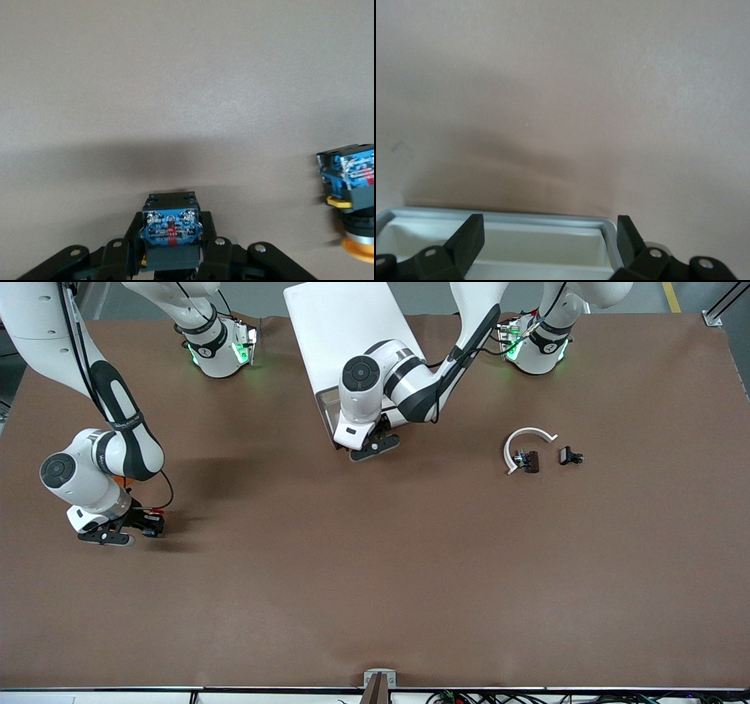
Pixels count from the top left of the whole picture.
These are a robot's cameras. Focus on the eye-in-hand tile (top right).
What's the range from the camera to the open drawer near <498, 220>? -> approx. 10.7 in
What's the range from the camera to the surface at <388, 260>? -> approx. 3.8 in
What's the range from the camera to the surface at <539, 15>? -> approx. 8.8 in
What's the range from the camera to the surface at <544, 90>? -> approx. 9.6 in
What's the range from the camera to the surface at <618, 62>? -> approx. 9.3 in
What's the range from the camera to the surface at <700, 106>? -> approx. 9.7 in
